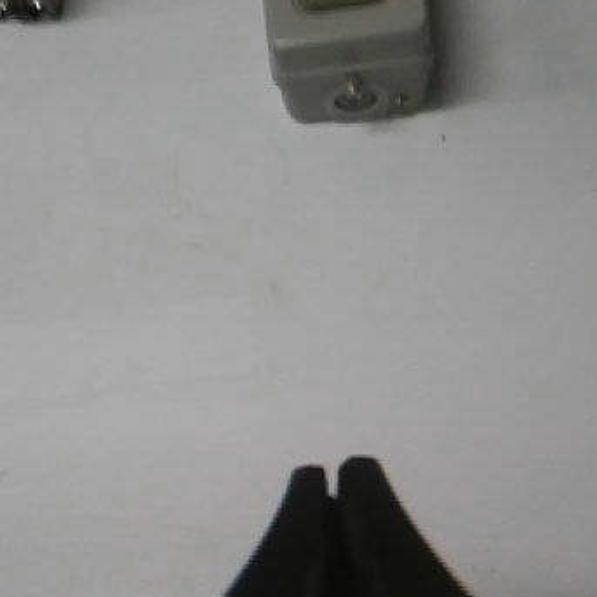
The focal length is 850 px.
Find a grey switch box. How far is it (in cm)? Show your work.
Pixel: (347, 23)
Edges: (264, 11), (424, 3)
Span in the image = √((424 - 264)² + (11 - 3)²) = 160 px
Real span ≈ 5.7 cm
Depth = focal length · real span / span in the image = 850 · 5.7 / 160 = 30.3 cm
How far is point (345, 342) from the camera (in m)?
0.312
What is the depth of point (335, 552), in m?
0.091
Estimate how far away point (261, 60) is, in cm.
35.9
